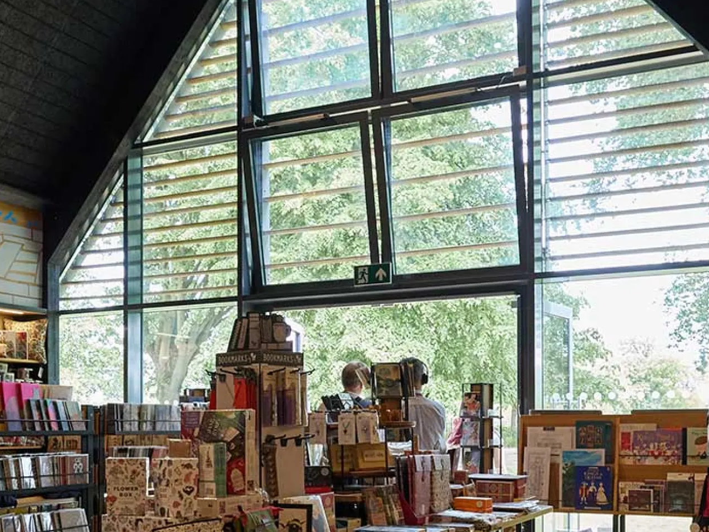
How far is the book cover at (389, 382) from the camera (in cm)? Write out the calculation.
Endpoints: (387, 362), (387, 398)
Actual size: about 21.5 cm
Size in the image = 398 - 362 = 36 px
Focal length: about 1150 px
Depth = focal length * actual size / size in the image = 1150 * 21.5 / 36 = 686.8 cm
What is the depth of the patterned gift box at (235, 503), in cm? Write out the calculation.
Endpoints: (195, 508), (267, 502)
Actual size: about 28.8 cm
Size in the image = sqrt((267 - 195)^2 + (508 - 502)^2) = 72 px
Depth = focal length * actual size / size in the image = 1150 * 28.8 / 72 = 460.0 cm
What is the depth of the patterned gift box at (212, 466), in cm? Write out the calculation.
Endpoints: (212, 442), (212, 497)
Actual size: about 22.0 cm
Size in the image = 497 - 442 = 55 px
Depth = focal length * actual size / size in the image = 1150 * 22.0 / 55 = 460.0 cm
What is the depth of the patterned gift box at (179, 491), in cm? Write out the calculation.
Endpoints: (176, 457), (176, 519)
Actual size: about 24.6 cm
Size in the image = 519 - 457 = 62 px
Depth = focal length * actual size / size in the image = 1150 * 24.6 / 62 = 456.3 cm
